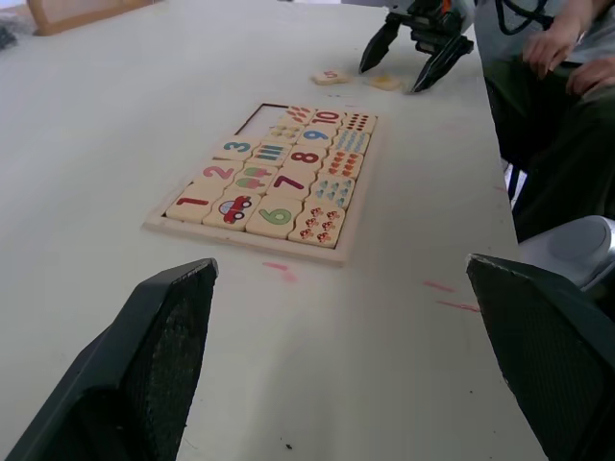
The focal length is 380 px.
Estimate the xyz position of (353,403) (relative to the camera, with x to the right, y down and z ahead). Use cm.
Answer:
(1.8, 7.0, 15.2)

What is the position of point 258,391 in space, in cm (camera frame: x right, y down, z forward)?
(-2.0, 6.6, 15.6)

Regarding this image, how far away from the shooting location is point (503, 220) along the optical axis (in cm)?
24.2

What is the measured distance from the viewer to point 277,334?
0.577ft

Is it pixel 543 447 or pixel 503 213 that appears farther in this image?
pixel 503 213

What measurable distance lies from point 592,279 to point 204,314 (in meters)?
0.409

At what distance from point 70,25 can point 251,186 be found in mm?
560

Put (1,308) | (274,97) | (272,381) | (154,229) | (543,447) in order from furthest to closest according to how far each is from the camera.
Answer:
1. (274,97)
2. (154,229)
3. (1,308)
4. (272,381)
5. (543,447)

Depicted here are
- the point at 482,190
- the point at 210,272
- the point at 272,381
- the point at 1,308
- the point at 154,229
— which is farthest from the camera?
the point at 482,190

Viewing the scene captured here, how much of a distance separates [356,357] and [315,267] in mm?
58

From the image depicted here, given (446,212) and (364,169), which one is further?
(364,169)

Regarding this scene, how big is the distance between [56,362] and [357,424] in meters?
0.131

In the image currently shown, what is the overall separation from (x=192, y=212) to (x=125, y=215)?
0.142ft

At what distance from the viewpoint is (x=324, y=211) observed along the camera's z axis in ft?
0.794

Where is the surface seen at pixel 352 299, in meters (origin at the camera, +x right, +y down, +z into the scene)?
(0.023, 0.035, 0.193)

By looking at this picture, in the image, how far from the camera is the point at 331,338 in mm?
175

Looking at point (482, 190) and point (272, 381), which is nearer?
point (272, 381)

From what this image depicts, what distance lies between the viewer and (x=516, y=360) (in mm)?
80

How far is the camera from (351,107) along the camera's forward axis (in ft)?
1.226

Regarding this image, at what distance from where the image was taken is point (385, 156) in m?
0.301

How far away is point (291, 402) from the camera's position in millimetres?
152

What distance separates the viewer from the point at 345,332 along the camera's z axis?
178 millimetres
